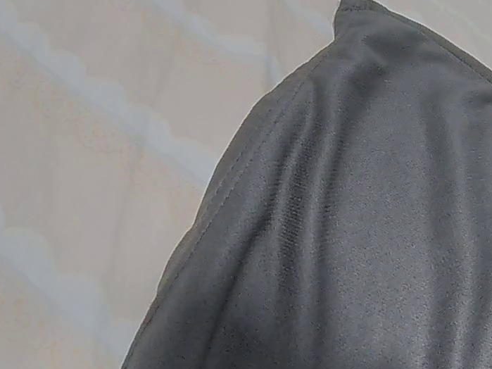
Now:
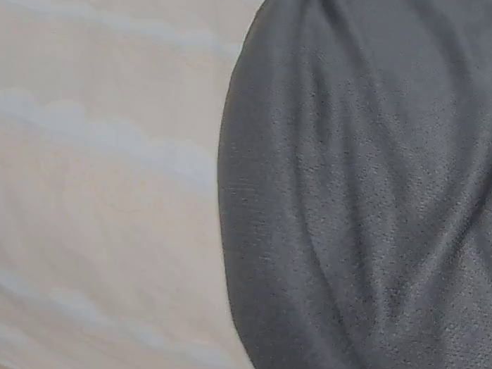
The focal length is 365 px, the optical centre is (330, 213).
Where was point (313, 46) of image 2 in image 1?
[233, 340]
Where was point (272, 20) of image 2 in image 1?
[189, 274]
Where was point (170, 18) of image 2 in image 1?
[53, 229]
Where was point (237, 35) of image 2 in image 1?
[134, 291]
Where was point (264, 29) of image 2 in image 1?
[170, 296]
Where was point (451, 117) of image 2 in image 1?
out of view
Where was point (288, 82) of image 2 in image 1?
out of view
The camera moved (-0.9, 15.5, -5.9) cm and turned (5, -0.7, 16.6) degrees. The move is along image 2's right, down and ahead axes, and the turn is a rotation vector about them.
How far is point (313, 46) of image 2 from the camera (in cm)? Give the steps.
In image 1: (233, 340)
Lens distortion: too large to triangulate
Estimated depth ≈ 18.4 cm
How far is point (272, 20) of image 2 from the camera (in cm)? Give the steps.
In image 1: (189, 274)
Lens distortion: too large to triangulate
Estimated depth ≈ 18.8 cm
